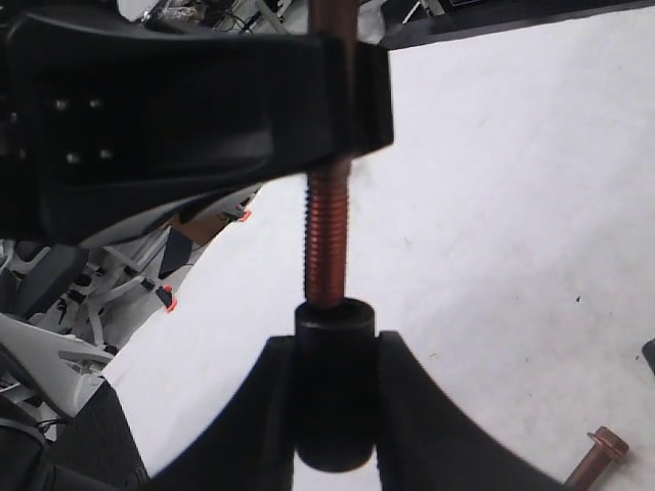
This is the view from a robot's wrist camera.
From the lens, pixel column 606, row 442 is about 0.250 m away.
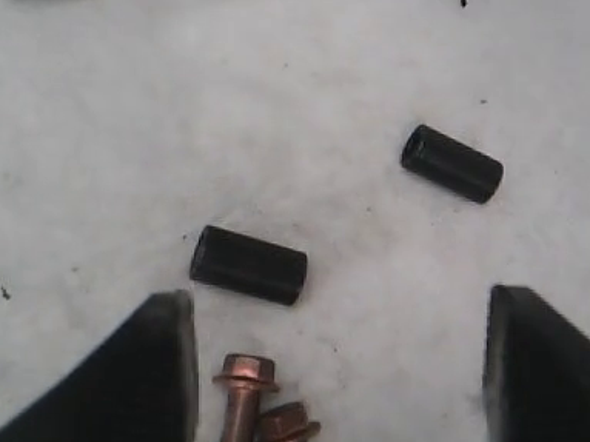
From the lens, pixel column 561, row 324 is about 0.103 m away.
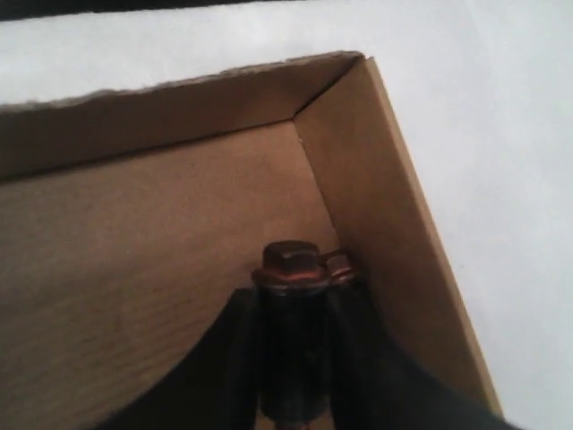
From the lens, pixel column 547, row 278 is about 0.236 m away.
